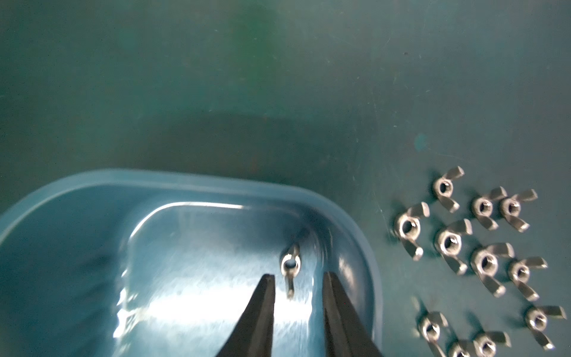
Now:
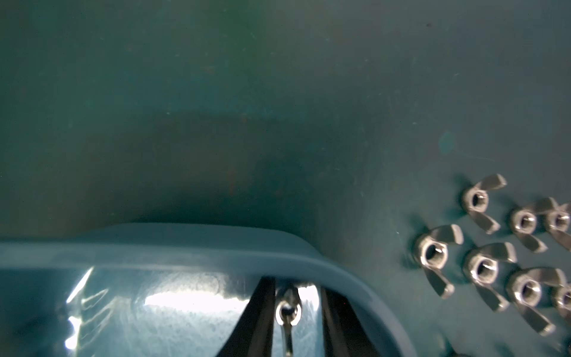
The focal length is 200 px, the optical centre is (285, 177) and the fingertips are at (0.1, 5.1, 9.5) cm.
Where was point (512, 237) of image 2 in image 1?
[474, 220]
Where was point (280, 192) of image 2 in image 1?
[290, 173]
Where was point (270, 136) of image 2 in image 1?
[284, 131]
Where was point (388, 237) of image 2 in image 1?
[374, 214]
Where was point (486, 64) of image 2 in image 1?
[451, 84]
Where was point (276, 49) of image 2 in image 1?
[290, 67]
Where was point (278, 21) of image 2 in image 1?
[293, 47]
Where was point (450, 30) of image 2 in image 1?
[423, 57]
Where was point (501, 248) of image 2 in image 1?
[461, 224]
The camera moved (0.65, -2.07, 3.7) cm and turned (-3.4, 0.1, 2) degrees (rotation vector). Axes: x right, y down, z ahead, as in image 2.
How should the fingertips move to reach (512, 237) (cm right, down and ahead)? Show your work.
Match in image 1: (474, 220)
Lens distortion: small
With the camera's turn undone = (474, 220) rotated by (3.4, -0.1, -2) degrees = (473, 201)
Disparity in x = 473 - 512 = -39 px
Pixels from centre = 473 - 285 = 188 px
Depth = (focal length * move right - pixels from centre * move ahead) / disparity = (200 * 0.65 - 188 * 3.7) / (-39) = (130 - 695.6) / (-39) = -565.6 / (-39) = 14.5 cm
Right of the camera ~ 16.5 cm
Down from the camera ~ 4.1 cm
From the fingertips = (right, down, depth) - fingertips = (16.5, 4.1, 14.5) - (0.1, 5.1, 9.5) = (16.4, -1.0, 5.0) cm
Would the fingertips close on that exact spot? no
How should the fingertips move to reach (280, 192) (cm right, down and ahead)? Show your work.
Match in image 1: (290, 173)
Lens distortion: small
With the camera's turn undone = (290, 173) rotated by (3.4, -0.1, -2) degrees = (289, 161)
Disparity in y = 161 - 192 = -31 px
Pixels from centre = 161 - 177 = -16 px
Depth = (focal length * move down - pixels from centre * move ahead) / disparity = (200 * (-2.07) - (-16) * 3.7) / (-31) = (-414 - (-59.2)) / (-31) = -354.8 / (-31) = 11.4 cm
Right of the camera = (x - centre x) * depth / focal length = (280 - 285) * 11.4 / 200 = -0.3 cm
Down from the camera = (y - centre y) * depth / focal length = (192 - 177) * 11.4 / 200 = 0.9 cm
From the fingertips = (right, down, depth) - fingertips = (-0.3, 0.9, 11.4) - (0.1, 5.1, 9.5) = (-0.4, -4.2, 1.9) cm
Would the fingertips close on that exact spot? no
